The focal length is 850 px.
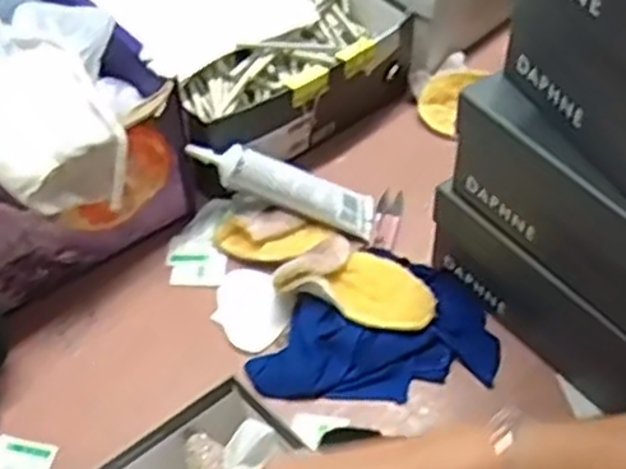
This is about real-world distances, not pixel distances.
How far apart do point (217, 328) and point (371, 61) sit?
0.299 meters

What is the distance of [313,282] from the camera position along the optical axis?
0.693 metres

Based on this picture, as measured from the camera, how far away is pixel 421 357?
675 millimetres

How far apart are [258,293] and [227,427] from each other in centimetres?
17.1

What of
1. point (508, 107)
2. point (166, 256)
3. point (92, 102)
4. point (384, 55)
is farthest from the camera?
point (384, 55)

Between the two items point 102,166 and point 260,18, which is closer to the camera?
point 102,166

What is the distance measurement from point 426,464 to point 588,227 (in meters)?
0.265

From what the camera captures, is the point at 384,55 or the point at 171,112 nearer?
the point at 171,112

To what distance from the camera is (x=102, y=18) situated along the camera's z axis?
27.71 inches

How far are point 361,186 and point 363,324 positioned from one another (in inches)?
8.17

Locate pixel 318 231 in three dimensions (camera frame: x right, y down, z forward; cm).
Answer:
(0.6, -0.1, 75.3)

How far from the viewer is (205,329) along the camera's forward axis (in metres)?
0.713

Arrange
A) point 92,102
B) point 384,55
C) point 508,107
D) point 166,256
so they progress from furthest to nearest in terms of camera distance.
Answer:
point 384,55 → point 166,256 → point 92,102 → point 508,107

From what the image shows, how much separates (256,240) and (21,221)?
7.50 inches

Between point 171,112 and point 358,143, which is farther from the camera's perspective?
point 358,143

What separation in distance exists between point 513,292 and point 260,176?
235 mm

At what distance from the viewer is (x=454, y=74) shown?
86.3cm

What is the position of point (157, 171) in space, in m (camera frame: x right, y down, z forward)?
(-0.127, -0.050, 0.733)

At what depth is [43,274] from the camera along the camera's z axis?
2.346 ft

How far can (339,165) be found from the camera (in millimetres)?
857

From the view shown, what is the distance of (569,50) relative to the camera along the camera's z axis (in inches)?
20.58

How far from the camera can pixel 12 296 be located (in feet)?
2.313

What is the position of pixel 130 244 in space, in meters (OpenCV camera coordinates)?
(-0.156, 0.011, 0.761)
